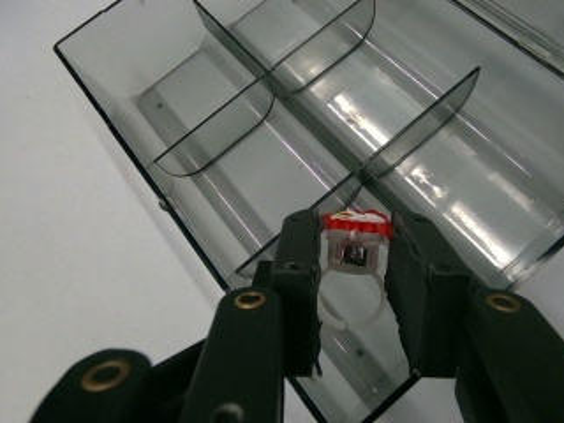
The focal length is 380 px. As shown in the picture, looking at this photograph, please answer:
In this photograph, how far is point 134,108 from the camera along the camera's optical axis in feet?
0.666

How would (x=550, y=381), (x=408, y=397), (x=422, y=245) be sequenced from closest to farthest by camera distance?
(x=550, y=381)
(x=422, y=245)
(x=408, y=397)

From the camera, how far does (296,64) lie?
0.545ft

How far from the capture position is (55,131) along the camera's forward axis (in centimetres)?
21.2

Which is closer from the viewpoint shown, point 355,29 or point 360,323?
point 360,323

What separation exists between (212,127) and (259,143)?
0.024m

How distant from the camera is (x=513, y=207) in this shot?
0.461ft

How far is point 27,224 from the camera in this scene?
19.6 cm

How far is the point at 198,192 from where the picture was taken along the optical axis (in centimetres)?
17.8

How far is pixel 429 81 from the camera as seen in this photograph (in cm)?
16.6

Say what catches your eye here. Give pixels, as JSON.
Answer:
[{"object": "ring", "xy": [356, 240]}]

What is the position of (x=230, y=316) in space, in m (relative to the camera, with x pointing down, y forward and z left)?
(0.017, 0.064, 0.008)

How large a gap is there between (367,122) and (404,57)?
38 mm

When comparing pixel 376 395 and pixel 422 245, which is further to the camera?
pixel 376 395

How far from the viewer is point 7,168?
21.1 centimetres

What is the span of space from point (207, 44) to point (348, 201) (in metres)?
0.118

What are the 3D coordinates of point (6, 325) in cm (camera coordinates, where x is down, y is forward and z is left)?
(5.1, 18.1, 12.2)

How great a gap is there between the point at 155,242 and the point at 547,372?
0.156m
